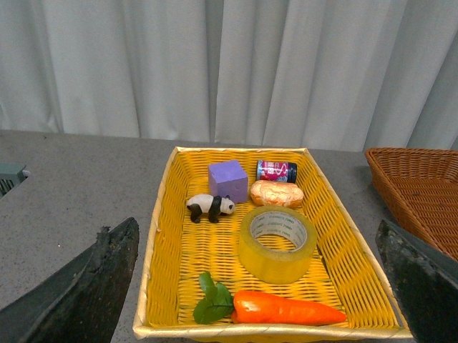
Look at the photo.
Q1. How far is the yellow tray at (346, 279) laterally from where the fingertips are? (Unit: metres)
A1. I'd say 0.145 m to the right.

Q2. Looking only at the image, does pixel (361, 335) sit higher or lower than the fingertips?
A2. In the image, pixel (361, 335) appears lower than the fingertips.

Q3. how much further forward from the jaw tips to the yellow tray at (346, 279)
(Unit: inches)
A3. Still 7.0 in.

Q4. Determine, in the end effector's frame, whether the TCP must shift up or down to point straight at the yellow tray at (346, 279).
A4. The gripper should go down.

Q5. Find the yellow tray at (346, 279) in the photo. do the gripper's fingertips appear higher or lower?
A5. In the photo, the gripper's fingertips appear higher than the yellow tray at (346, 279).

